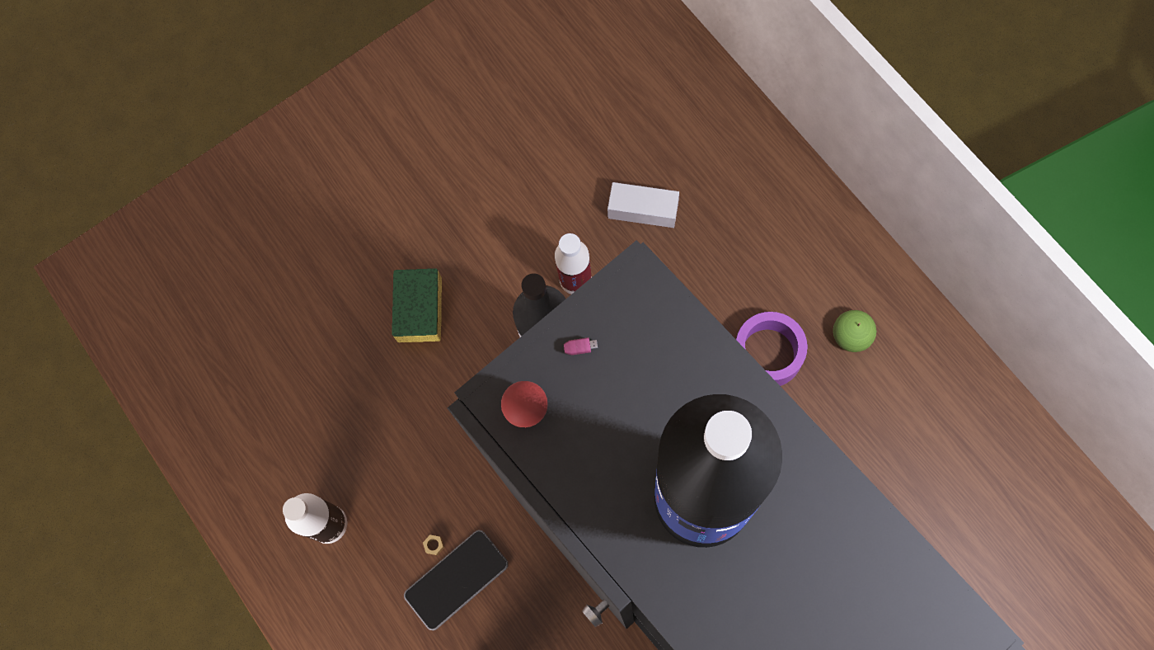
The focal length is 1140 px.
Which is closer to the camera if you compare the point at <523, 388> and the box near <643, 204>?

the point at <523, 388>

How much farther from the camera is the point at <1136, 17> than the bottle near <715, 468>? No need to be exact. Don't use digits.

seven feet

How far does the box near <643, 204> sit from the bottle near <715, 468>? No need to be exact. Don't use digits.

three feet

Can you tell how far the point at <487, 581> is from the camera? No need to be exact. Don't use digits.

five feet

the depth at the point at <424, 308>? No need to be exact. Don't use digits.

six feet

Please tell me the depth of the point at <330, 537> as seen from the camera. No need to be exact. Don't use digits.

five feet

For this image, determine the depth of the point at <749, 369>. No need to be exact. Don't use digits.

four feet

